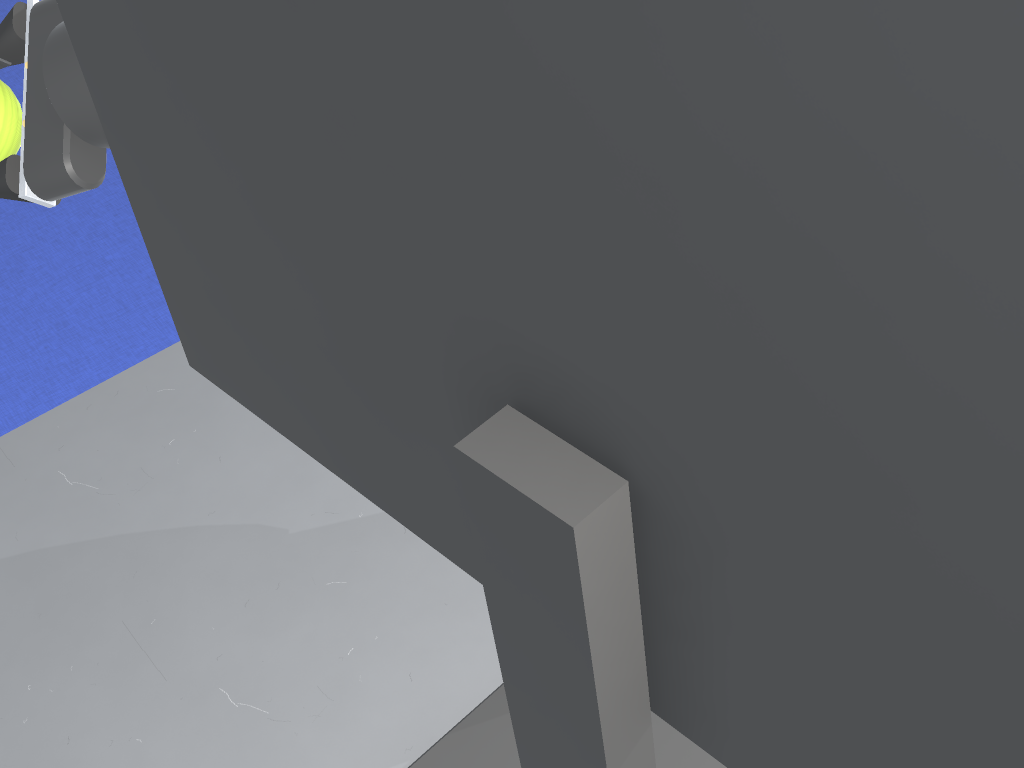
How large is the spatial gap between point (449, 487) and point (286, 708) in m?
0.238

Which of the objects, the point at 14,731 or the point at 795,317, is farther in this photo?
the point at 14,731

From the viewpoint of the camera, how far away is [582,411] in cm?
47.4

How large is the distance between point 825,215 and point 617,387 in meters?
0.123

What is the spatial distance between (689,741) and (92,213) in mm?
1924

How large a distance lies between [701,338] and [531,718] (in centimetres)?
23.6

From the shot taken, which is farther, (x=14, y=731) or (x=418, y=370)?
(x=14, y=731)

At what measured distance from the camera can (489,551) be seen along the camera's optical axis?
0.522 metres

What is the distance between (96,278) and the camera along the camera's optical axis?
2.297 meters

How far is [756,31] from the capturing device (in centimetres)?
32.3

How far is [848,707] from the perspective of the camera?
45.6 cm

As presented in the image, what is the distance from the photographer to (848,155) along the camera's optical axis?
12.74 inches

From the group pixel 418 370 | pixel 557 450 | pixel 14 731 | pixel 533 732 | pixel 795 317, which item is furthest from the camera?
pixel 14 731

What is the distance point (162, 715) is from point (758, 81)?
0.554 meters

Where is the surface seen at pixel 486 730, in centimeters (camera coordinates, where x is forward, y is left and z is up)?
(73.2, 1.2, -16.9)

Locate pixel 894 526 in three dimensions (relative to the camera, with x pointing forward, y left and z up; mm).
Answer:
(387, -98, -37)

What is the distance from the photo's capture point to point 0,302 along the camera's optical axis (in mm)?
2282

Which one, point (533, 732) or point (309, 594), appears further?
point (309, 594)

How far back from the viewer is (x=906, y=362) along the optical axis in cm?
34.7

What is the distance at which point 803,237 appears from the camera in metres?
0.349

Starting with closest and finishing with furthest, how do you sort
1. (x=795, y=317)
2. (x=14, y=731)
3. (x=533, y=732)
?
(x=795, y=317) < (x=533, y=732) < (x=14, y=731)

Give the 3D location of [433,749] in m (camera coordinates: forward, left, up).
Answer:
(0.728, 0.038, -0.177)

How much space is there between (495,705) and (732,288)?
41.0cm
